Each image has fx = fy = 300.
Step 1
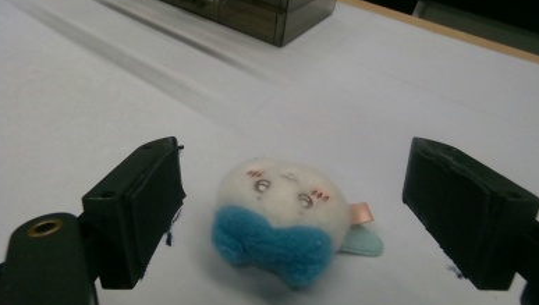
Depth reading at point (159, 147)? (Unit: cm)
8.9 cm
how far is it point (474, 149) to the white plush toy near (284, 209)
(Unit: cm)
17.6 cm
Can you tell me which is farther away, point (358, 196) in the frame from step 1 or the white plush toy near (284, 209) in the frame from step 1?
point (358, 196) in the frame from step 1
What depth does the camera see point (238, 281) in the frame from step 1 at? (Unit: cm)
14.4 cm
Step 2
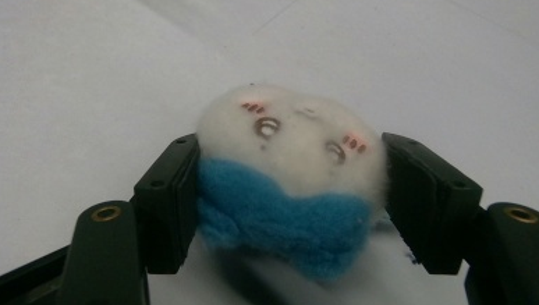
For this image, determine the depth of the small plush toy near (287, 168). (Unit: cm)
7.8 cm
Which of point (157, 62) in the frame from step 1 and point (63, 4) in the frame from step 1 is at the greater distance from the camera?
point (63, 4) in the frame from step 1
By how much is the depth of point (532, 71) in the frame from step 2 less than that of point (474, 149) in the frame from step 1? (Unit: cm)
3.5 cm
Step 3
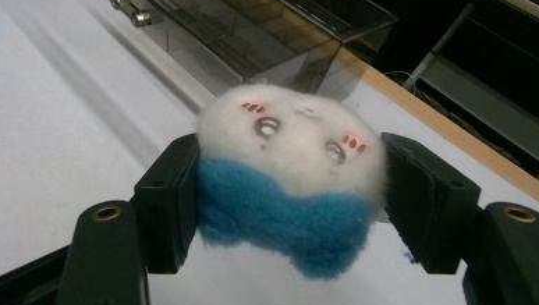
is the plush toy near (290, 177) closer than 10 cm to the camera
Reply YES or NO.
YES
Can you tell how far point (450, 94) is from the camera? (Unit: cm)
148.4 cm
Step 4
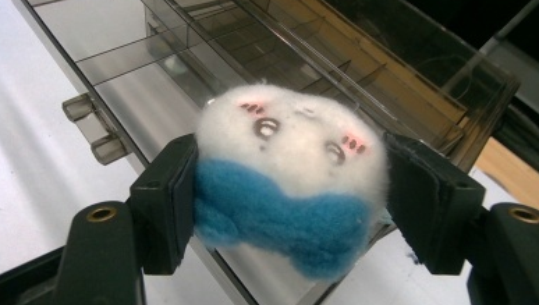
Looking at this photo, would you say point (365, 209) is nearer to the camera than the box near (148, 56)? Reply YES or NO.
YES
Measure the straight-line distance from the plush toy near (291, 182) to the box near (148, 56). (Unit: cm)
13.0 cm
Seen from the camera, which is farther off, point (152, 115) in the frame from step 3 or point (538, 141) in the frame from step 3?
point (538, 141) in the frame from step 3
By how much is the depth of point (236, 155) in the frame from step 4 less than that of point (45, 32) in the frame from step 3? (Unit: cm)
20.0 cm
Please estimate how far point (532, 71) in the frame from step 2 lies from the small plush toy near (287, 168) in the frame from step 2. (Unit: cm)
21.0 cm
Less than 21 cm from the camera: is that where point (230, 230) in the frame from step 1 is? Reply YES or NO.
YES
